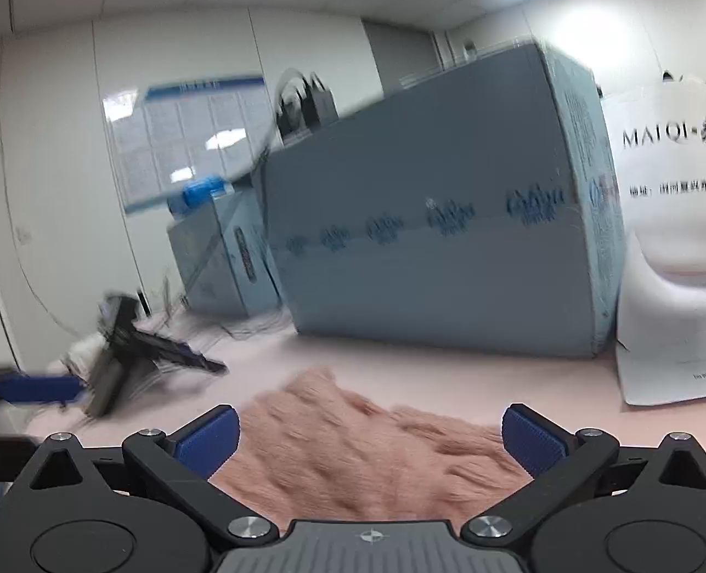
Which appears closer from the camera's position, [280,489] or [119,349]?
[280,489]

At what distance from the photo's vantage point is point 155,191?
2.272 meters

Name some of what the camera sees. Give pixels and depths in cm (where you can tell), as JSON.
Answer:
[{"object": "large blue-grey box", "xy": [436, 229], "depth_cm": 39.9}, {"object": "white printed bag", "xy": [700, 207], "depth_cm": 36.0}, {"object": "pink cable-knit sweater", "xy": [360, 459]}, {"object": "stand", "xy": [118, 344], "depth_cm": 48.7}]

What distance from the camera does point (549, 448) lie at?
9.3cm

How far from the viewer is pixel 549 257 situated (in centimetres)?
32.1

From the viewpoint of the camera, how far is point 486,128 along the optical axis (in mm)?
324

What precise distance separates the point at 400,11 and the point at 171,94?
2.387m

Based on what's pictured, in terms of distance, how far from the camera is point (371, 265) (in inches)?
19.10

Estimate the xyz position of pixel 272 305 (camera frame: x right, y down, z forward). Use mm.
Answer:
(-180, 42, 903)

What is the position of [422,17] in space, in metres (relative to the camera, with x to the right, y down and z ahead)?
(0.689, -2.808, 3.551)

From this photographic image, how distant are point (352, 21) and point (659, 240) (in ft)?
12.420

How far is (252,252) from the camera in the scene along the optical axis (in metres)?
0.873

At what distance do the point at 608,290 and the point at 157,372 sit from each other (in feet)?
1.930

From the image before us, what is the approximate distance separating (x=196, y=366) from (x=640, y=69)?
4072 millimetres

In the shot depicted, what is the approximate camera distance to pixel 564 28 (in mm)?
3032

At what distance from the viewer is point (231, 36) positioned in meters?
2.542

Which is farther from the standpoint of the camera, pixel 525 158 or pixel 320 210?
pixel 320 210
